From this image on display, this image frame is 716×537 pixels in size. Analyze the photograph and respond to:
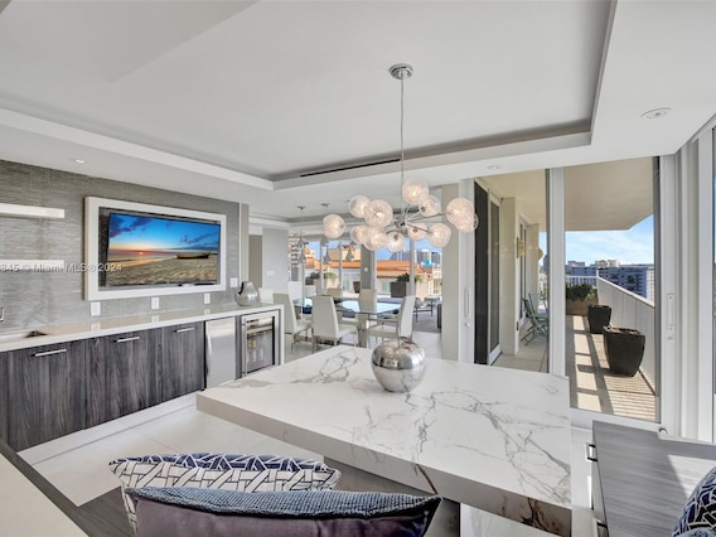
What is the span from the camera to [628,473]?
144 centimetres

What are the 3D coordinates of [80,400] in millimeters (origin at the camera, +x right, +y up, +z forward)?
(-2059, -976, 2625)

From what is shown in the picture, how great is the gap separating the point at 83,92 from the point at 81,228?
1616 millimetres

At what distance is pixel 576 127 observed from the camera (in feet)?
8.15

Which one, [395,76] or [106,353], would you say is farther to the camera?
[106,353]

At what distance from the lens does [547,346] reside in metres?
3.27

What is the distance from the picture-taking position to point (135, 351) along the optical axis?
2.97 metres

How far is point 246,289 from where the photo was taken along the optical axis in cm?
423

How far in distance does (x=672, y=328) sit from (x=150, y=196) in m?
4.95

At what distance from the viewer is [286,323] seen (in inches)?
209

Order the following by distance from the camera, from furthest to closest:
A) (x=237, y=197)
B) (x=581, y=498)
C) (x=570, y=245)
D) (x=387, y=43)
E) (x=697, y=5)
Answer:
(x=237, y=197) → (x=570, y=245) → (x=581, y=498) → (x=387, y=43) → (x=697, y=5)

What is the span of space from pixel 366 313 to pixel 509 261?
2400mm

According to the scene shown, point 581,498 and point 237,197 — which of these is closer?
point 581,498

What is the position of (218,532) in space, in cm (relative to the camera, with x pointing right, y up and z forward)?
(-22, -42, 55)

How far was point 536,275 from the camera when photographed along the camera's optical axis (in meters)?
3.42

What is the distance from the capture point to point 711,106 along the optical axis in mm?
1778

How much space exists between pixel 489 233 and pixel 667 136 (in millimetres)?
1723

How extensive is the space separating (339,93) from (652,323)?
10.2ft

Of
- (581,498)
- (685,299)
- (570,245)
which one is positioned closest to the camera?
(581,498)

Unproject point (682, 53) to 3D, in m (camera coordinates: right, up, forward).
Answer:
(1.27, 0.84, 1.34)

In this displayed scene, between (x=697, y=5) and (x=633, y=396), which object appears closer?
(x=697, y=5)

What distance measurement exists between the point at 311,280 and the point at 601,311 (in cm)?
766

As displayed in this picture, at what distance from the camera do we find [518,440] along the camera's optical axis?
119 centimetres
